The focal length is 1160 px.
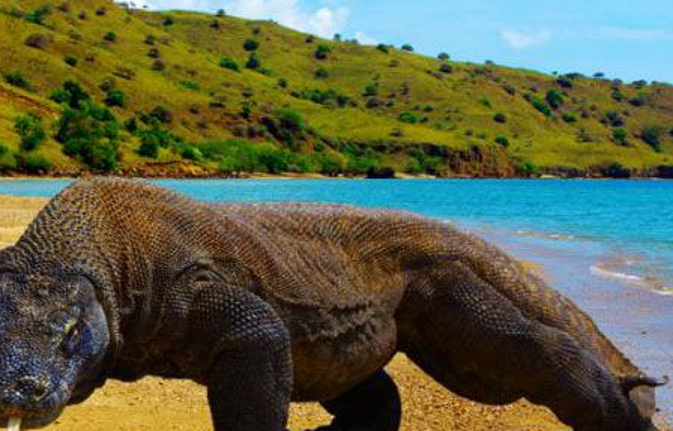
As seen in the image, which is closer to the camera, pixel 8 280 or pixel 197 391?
pixel 8 280

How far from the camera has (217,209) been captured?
8.28 meters

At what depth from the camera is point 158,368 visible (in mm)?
7825

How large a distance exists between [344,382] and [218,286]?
164 centimetres

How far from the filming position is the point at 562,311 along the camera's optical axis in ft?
31.7

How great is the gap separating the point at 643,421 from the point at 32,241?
5.58 metres

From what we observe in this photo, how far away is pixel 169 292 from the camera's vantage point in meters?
7.52

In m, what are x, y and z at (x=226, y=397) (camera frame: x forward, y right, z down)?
(7.69, -0.73, 1.21)

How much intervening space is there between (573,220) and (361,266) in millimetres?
64027

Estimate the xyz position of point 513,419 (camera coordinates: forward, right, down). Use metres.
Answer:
(11.62, 1.78, 2.06)

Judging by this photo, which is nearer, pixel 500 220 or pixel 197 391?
pixel 197 391

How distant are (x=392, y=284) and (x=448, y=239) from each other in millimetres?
688

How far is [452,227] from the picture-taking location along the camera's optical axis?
31.7ft

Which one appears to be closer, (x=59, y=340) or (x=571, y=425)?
(x=59, y=340)

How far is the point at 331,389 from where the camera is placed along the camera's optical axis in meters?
8.84

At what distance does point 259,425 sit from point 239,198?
2371 inches

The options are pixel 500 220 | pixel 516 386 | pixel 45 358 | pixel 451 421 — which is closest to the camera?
pixel 45 358

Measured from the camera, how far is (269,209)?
28.8 ft

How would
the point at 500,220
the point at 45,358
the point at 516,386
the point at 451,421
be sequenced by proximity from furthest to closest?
the point at 500,220 → the point at 451,421 → the point at 516,386 → the point at 45,358

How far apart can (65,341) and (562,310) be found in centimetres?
466

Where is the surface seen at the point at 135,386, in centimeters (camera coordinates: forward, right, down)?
(1218, -211, 180)

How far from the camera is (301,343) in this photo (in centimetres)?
832

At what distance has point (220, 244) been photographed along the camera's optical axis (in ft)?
26.1
